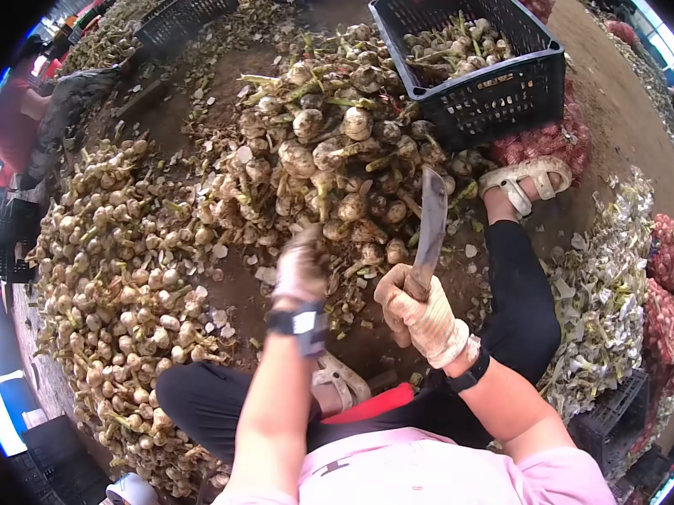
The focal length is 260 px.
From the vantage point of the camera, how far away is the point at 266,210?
0.54m

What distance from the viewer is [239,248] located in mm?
640

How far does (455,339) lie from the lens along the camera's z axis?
0.25 meters

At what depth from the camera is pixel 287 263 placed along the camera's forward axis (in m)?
0.36

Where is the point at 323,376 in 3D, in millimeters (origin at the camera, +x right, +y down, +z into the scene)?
(-33, 272, 521)

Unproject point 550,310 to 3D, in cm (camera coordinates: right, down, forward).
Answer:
(34.7, 9.1, 30.7)

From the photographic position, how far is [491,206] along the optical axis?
51.7 centimetres

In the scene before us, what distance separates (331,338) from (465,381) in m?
0.40

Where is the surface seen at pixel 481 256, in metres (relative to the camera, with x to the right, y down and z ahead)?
(0.368, 0.008, 0.587)

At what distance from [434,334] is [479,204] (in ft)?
1.67

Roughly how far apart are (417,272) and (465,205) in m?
0.45

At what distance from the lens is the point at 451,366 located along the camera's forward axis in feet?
0.84

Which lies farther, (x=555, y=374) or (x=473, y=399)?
(x=555, y=374)

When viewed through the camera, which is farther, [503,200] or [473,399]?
[503,200]

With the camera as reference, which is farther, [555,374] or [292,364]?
[555,374]

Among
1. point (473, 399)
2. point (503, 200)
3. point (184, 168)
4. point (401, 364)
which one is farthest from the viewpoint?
point (184, 168)

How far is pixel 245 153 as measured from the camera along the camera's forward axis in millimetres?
477

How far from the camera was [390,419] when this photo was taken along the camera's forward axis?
35.0cm

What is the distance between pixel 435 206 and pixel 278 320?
0.24 meters

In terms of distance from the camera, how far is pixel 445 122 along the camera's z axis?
1.381ft

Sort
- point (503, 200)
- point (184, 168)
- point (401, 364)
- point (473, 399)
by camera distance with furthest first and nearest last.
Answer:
point (184, 168)
point (401, 364)
point (503, 200)
point (473, 399)

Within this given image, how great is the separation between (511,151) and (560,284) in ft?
1.27

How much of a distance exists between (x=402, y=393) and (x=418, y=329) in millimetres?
290
